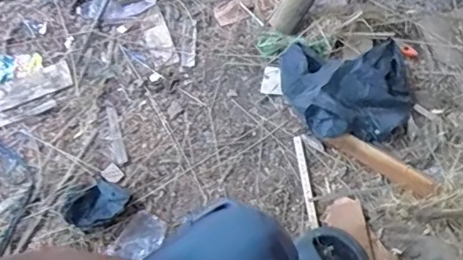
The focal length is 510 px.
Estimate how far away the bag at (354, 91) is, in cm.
94.4
